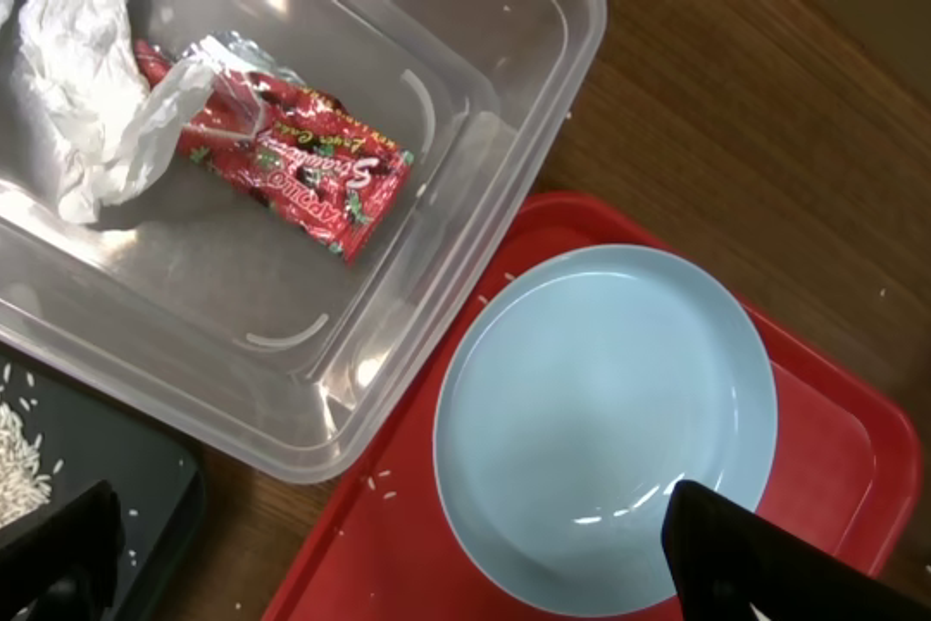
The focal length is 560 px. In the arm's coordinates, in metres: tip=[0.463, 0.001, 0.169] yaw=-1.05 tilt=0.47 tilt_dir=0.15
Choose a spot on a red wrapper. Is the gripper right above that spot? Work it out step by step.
Red wrapper: pixel (297, 164)
Where the gripper would land: (349, 417)
Error right in the image ≈ -0.017 m
Error up in the image ≈ 0.091 m
Image right, in the arm's axes = (cos(yaw), sin(yaw)) = (cos(-1.05), sin(-1.05)) = (0.498, -0.867)
Image up, in the arm's axes = (-sin(yaw), cos(yaw)) = (0.867, 0.498)
Move = error right × image right + error up × image up = -0.017 × (0.498, -0.867) + 0.091 × (0.867, 0.498) = (0.070, 0.060) m
Target = tip + move = (0.463, 0.001) + (0.070, 0.060) = (0.533, 0.061) m
Length of the move = √(0.070² + 0.060²) = 0.092 m
Lined up (within 0.02 m)? 0.092 ≥ 0.02, so no
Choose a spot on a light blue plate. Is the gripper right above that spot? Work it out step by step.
Light blue plate: pixel (604, 433)
Where the gripper would land: (349, 417)
Error right in the image ≈ 0.143 m
Error up in the image ≈ -0.034 m
Image right, in the arm's axes = (cos(yaw), sin(yaw)) = (cos(-1.05), sin(-1.05)) = (0.498, -0.867)
Image up, in the arm's axes = (-sin(yaw), cos(yaw)) = (0.867, 0.498)
Move = error right × image right + error up × image up = 0.143 × (0.498, -0.867) + (-0.034) × (0.867, 0.498) = (0.042, -0.141) m
Target = tip + move = (0.463, 0.001) + (0.042, -0.141) = (0.505, -0.140) m
Length of the move = √(0.042² + (-0.141)²) = 0.147 m
Lined up (within 0.02 m)? 0.147 ≥ 0.02, so no
